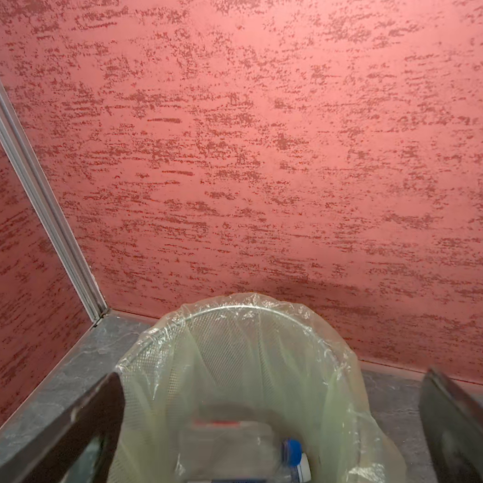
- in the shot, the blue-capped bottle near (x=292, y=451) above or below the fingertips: below
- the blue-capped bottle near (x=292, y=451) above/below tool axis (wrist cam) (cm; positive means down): 38.2
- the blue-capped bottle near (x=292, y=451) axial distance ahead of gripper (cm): 18.3
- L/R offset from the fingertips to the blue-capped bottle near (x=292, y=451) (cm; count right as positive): 3.8
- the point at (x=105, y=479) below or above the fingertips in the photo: below
